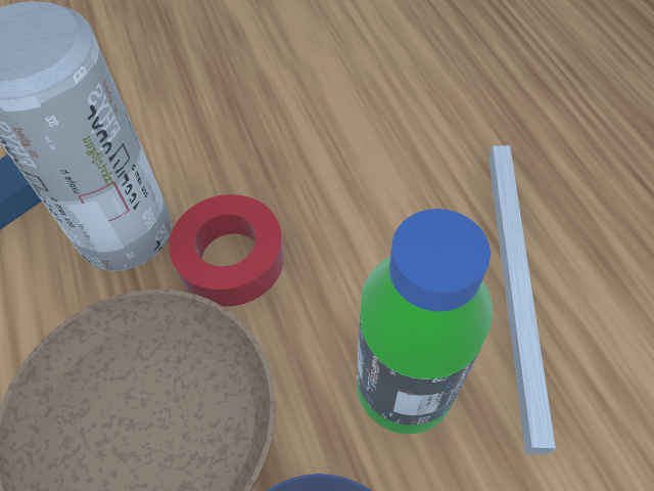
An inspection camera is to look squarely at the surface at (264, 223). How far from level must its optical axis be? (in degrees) About 90°.
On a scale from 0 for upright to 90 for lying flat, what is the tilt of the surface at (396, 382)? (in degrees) About 0°.
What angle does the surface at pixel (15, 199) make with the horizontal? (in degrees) About 89°.
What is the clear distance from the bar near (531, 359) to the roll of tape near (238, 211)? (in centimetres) About 11.7 cm.
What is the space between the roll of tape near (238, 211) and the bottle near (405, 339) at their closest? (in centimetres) About 6.3 cm.
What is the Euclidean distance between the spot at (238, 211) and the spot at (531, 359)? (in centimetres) About 16.6 cm.
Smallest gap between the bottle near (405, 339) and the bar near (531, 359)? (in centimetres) About 2.9 cm.
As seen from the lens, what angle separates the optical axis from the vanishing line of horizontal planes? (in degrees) About 58°.
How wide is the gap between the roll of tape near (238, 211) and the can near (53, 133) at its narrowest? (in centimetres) About 0.7 cm.
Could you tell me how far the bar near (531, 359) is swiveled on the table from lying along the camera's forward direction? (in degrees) About 5°.
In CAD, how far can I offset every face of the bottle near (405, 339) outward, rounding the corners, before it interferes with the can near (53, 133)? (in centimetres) About 12.5 cm.
